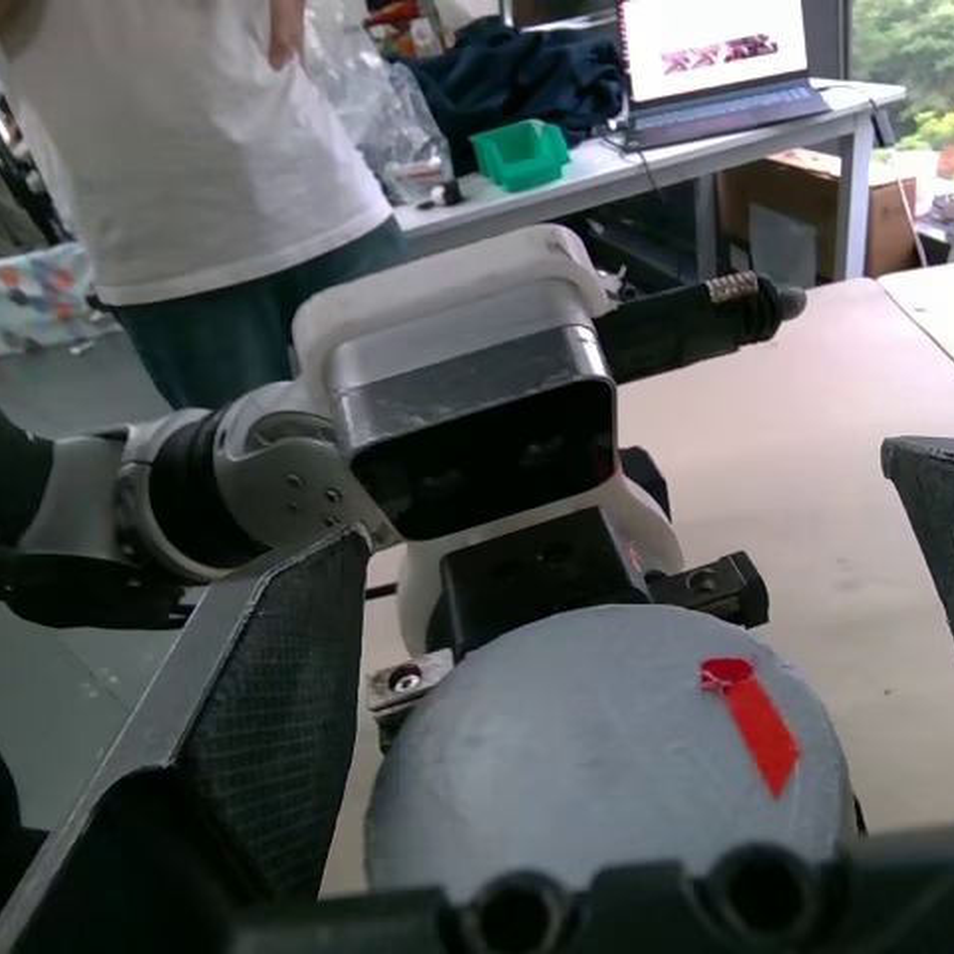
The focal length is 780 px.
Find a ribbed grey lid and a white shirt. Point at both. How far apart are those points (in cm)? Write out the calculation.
Ribbed grey lid: at (607, 756), depth ≈ 8.1 cm
White shirt: at (187, 161), depth ≈ 98.0 cm
Gap across the image ≈ 64.3 cm
Depth gap = 98.0 − 8.1 = 89.9 cm
Distance = √(gap across the image² + depth gap²) = √(64.3² + 89.9²) = 110.5 cm
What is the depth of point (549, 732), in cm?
8.5
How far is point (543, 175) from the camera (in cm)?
128.2
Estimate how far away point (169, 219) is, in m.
1.000
